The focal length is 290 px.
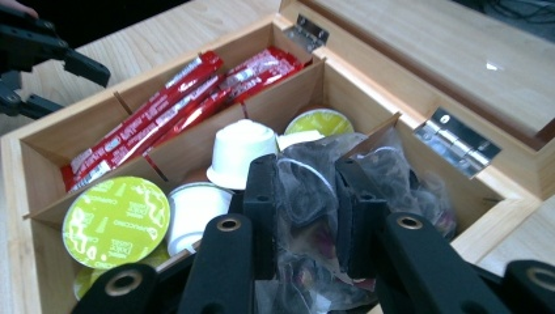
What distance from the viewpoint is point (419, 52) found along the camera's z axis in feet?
1.017

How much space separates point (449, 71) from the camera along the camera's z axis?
29.0cm

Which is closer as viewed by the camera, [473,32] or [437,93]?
[437,93]

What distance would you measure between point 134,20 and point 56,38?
1051 mm

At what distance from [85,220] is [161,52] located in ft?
0.879

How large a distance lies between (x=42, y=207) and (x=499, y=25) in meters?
0.462

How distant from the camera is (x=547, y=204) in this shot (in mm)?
205

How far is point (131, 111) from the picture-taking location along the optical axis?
0.220 meters

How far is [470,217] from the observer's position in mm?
154

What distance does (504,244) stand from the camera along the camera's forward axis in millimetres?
193

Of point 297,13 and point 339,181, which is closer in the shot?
point 339,181

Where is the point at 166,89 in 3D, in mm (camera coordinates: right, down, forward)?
(-83, -51, 213)

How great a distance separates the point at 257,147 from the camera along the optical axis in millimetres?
170

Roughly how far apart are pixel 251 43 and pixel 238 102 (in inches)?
3.08

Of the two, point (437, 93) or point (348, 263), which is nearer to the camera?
point (348, 263)

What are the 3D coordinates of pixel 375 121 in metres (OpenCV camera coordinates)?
(0.064, -0.024, 0.187)

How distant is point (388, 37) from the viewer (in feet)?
1.081

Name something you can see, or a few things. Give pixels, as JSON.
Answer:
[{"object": "crinkled clear packet", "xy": [308, 187]}]
